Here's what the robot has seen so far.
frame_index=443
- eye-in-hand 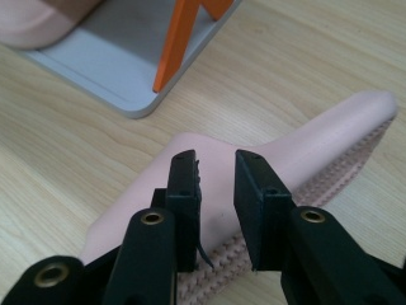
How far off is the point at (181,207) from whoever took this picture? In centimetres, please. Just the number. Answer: 7.4
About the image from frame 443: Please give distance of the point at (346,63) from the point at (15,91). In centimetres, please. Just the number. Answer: 33.7
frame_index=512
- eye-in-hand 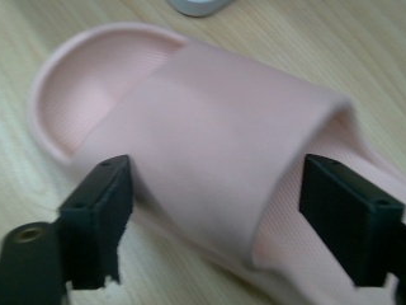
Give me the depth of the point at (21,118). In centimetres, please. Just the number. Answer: 16.3
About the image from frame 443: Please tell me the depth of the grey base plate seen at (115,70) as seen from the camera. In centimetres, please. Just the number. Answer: 26.6
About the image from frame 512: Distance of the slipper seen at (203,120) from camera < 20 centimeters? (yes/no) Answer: yes
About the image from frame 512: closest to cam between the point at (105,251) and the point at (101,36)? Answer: point at (105,251)
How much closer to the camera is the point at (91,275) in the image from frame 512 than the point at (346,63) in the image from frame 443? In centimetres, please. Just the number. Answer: 22.5
